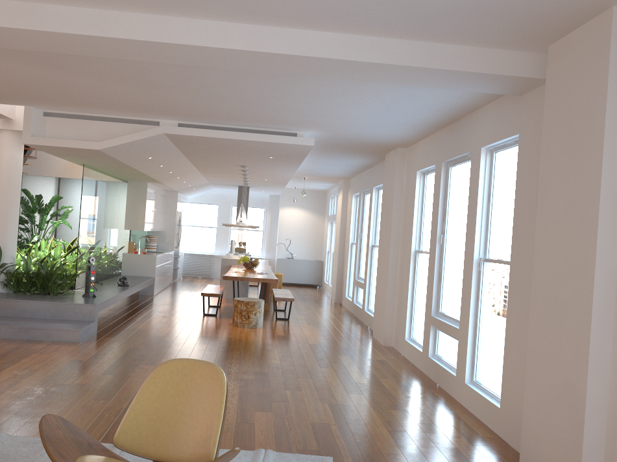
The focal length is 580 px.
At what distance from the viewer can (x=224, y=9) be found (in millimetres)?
3564

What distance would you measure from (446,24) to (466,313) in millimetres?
2716

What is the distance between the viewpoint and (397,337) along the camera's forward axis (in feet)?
25.0

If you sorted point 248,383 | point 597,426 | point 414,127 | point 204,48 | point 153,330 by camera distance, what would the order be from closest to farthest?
point 597,426 < point 204,48 < point 248,383 < point 414,127 < point 153,330

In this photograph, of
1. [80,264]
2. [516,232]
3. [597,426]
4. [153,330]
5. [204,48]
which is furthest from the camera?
[80,264]

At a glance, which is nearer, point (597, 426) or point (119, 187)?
point (597, 426)

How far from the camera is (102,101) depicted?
20.1 ft

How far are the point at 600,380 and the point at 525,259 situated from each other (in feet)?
4.01

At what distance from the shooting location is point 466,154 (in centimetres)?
564

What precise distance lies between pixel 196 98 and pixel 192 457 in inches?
150

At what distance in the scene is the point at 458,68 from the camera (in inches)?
155

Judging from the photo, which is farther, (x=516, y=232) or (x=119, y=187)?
(x=119, y=187)

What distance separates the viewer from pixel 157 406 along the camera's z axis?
115 inches

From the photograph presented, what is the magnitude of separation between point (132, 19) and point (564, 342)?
3.35m

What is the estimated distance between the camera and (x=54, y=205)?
10.9 metres

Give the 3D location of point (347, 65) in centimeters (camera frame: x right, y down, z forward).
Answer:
(27, -114, 399)

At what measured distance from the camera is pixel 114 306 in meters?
9.48

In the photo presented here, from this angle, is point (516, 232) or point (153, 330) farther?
point (153, 330)

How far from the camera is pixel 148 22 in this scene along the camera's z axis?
3.73 meters

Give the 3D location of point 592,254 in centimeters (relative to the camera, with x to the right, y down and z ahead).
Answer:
(156, 13, 318)

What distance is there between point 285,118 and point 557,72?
327cm

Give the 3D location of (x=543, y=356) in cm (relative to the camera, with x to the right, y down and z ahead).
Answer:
(147, 78, 361)

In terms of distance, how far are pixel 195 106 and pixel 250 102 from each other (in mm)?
719
